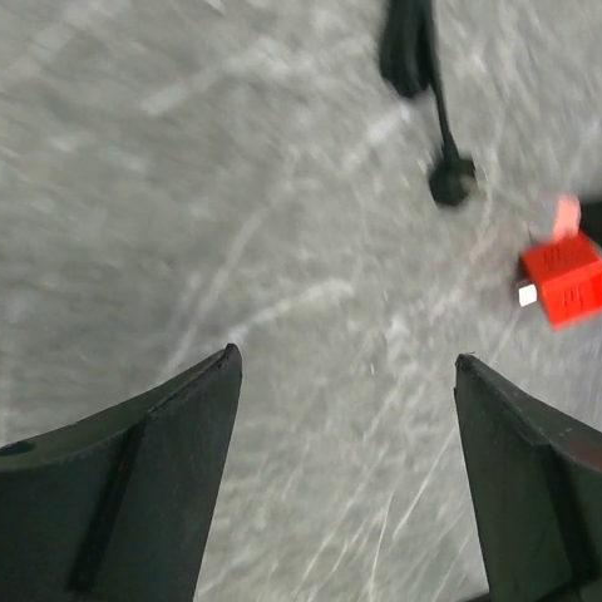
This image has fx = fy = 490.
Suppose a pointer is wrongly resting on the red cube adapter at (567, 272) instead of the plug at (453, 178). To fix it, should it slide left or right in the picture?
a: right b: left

b

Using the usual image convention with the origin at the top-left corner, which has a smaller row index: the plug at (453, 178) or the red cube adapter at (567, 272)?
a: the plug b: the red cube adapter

a

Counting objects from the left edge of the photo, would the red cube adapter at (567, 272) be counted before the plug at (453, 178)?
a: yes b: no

b

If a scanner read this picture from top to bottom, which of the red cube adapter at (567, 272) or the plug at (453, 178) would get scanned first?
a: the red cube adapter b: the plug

b

